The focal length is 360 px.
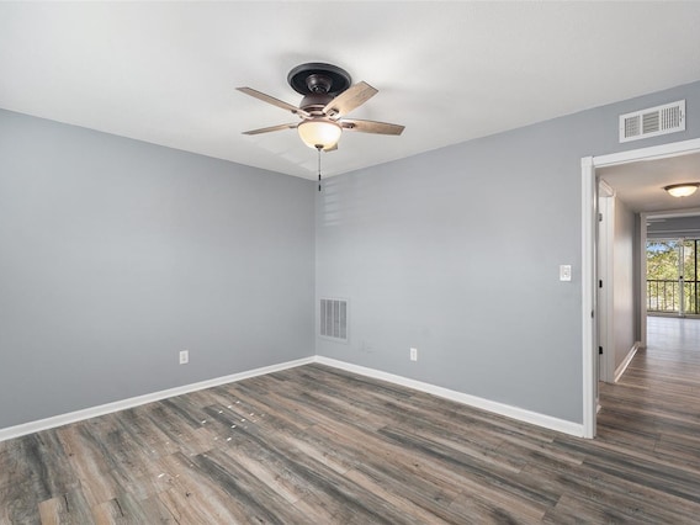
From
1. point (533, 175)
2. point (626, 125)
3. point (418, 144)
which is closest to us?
point (626, 125)

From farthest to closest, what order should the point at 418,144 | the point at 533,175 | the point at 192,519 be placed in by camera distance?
the point at 418,144 > the point at 533,175 > the point at 192,519

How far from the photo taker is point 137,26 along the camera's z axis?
186 cm

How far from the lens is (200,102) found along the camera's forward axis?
269 cm

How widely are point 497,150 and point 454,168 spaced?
442mm

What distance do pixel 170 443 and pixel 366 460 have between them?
147cm

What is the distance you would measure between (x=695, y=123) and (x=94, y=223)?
4.61 meters

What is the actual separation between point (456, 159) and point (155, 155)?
2.93 m

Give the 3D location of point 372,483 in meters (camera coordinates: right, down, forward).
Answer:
(0.14, 1.33, 2.16)

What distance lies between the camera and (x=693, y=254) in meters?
8.27

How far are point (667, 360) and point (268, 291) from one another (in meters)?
5.37

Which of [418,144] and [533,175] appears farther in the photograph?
[418,144]

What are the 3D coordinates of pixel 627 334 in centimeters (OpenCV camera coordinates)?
(390, 101, 485)

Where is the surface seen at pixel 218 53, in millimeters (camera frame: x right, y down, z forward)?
(-733, -1176, 2063)

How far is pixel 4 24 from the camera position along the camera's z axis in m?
1.88

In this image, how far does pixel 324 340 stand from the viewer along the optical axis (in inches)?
189

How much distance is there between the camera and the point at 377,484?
2149mm

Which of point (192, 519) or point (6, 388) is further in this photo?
point (6, 388)

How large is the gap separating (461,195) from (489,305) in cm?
108

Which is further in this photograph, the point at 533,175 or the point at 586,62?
the point at 533,175

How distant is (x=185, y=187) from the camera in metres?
3.80

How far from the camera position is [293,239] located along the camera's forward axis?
186 inches

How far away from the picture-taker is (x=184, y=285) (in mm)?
3787
